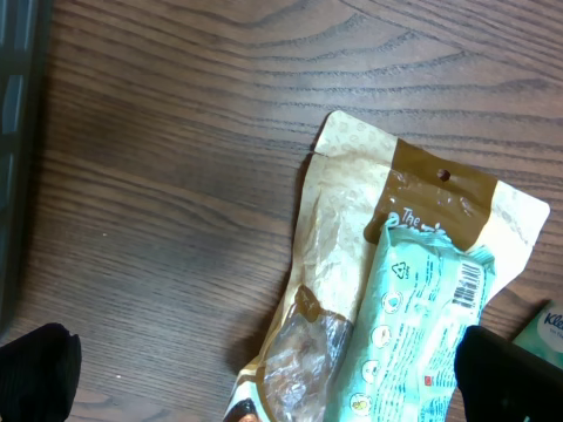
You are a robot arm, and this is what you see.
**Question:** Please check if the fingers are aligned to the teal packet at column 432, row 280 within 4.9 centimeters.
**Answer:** No

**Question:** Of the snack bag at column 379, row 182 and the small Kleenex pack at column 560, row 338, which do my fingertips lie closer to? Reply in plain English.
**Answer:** Of the snack bag at column 379, row 182 and the small Kleenex pack at column 560, row 338, the manipulator's fingertips sit nearer to the snack bag.

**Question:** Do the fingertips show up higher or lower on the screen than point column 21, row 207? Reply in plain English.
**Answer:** In the image, the fingertips appear lower than point column 21, row 207.

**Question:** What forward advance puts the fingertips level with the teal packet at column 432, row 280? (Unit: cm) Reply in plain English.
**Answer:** Projected onto the approach axis, the distance from the fingertips to the teal packet at column 432, row 280 comes to 9.7 centimeters.

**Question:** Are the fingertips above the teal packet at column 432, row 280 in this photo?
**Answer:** No.

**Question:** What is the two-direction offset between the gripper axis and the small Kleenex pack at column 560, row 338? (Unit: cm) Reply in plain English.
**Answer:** To line the gripper up with the small Kleenex pack at column 560, row 338 in its own frame, it should move 18.8 centimeters to the right and 9.9 centimeters down.

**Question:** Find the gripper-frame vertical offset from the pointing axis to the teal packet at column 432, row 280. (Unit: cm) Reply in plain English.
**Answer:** The TCP, moving up or down in the gripper's frame to center on the teal packet at column 432, row 280, needs to go 5.1 centimeters down.

